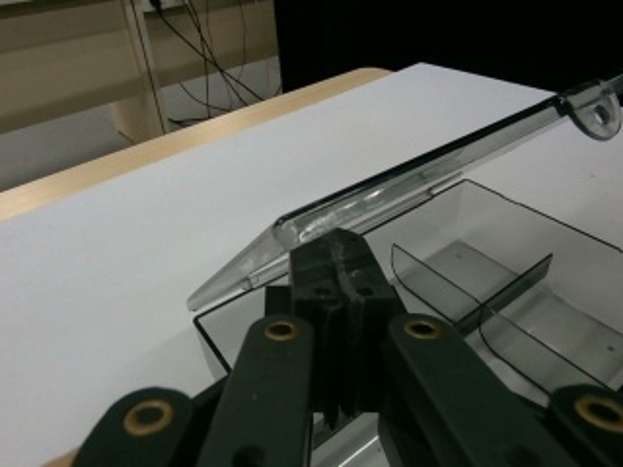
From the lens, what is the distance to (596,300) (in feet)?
0.748

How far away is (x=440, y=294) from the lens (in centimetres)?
22.9

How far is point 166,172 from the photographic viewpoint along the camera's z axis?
37.3 cm

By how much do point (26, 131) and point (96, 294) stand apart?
2.450 meters

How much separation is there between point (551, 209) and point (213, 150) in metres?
0.292

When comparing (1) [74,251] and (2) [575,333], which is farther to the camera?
(1) [74,251]

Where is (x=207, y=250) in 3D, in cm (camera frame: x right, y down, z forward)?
(-7.2, 1.1, 28.6)

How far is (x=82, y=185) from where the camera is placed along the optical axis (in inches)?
15.65

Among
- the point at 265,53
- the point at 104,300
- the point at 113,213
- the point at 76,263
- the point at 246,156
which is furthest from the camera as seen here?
the point at 265,53

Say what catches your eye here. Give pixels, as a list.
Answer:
- lifted lid (423, 176)

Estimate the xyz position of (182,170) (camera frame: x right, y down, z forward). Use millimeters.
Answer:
(-117, -57, 374)

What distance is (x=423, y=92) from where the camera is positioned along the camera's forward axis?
519 mm

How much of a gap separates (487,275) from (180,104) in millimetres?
2060

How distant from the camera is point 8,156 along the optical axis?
1.956 m

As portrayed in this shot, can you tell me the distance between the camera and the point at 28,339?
227mm

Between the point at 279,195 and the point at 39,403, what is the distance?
8.25 inches

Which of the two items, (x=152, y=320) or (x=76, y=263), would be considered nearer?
(x=152, y=320)

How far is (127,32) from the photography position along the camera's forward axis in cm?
146.3
